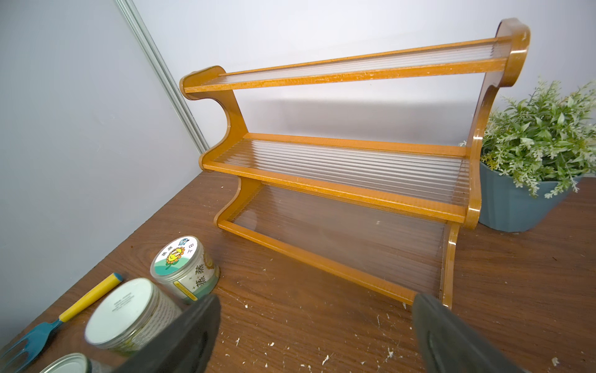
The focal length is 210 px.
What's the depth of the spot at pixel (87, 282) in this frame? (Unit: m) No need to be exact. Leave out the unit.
0.48
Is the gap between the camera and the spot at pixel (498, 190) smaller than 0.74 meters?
yes
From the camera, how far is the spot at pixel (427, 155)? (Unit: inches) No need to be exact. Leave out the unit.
13
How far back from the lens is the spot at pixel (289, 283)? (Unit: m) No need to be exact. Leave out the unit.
0.39
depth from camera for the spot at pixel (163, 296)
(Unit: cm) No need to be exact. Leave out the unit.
33
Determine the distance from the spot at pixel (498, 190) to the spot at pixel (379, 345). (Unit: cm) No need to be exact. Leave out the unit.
29
